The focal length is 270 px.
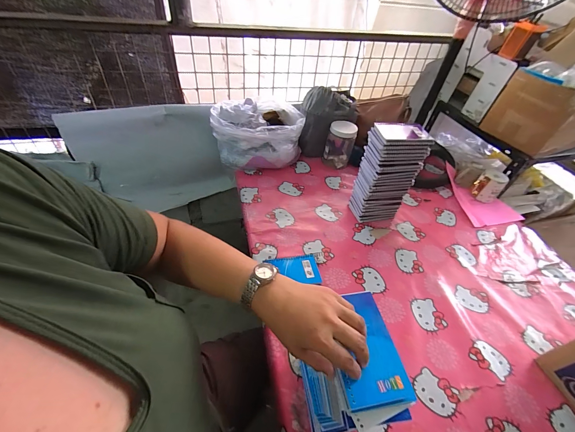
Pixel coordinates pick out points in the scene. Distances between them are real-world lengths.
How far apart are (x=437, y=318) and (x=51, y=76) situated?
124.5 centimetres

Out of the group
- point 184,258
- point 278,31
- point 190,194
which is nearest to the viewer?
point 184,258

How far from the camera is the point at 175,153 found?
104.2cm

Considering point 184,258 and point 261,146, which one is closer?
point 184,258

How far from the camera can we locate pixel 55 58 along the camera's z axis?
30.16 inches

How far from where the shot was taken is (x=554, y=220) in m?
1.27

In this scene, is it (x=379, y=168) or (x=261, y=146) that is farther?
(x=261, y=146)

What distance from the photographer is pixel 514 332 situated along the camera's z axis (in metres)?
0.63

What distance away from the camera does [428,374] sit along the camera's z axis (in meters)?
0.55

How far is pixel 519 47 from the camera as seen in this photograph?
3.094ft

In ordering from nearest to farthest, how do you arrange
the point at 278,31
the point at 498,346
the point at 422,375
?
1. the point at 422,375
2. the point at 498,346
3. the point at 278,31

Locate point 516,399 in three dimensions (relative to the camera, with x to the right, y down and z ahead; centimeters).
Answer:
(45.3, 36.2, 53.3)

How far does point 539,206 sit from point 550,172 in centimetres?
34.2

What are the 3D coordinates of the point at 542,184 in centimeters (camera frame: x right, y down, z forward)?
(110.7, -13.8, 116.7)

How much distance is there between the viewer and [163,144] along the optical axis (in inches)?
39.81

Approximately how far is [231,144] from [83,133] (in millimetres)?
493

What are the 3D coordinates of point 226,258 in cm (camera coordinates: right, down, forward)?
(-8.5, 6.0, 37.5)

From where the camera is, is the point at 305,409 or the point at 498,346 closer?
the point at 305,409

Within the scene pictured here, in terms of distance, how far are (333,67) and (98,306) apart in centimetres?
108.5

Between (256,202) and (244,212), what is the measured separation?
0.06 metres

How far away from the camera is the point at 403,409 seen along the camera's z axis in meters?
0.32

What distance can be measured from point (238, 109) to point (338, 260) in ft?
1.93

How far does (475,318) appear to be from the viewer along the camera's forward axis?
2.128 ft
